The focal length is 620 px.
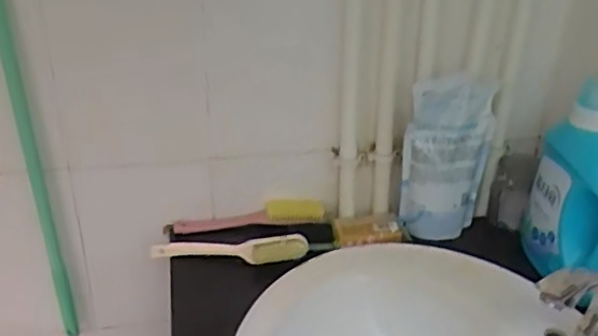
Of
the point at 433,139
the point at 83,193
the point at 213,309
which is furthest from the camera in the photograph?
the point at 83,193

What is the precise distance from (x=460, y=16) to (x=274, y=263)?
413 millimetres

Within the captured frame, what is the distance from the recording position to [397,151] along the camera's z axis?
87.8 centimetres

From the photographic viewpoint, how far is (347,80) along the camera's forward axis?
82.9 cm

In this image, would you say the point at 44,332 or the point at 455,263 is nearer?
the point at 455,263

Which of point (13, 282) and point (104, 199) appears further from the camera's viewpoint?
point (13, 282)

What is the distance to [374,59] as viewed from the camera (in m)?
0.821

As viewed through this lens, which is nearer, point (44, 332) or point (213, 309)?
point (213, 309)

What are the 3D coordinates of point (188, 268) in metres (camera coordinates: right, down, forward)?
(-0.152, 0.139, 0.850)

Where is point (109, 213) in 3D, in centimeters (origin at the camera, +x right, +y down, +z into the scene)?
(-29.1, 7.0, 94.4)

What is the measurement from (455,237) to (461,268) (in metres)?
0.123

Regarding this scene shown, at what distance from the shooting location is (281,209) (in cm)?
91.8

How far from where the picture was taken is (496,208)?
0.905m

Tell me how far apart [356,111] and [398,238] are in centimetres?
19.2

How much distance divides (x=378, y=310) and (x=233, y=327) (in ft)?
0.597

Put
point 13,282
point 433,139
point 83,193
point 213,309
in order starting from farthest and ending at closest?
point 13,282, point 83,193, point 433,139, point 213,309

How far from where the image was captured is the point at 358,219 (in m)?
0.911

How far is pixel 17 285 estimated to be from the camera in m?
1.066

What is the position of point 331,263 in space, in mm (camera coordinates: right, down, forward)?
(45, 130, 838)

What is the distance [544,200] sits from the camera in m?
0.797

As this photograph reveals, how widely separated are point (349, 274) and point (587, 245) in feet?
0.978

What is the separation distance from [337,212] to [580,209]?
1.106 feet

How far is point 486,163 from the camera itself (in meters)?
0.887
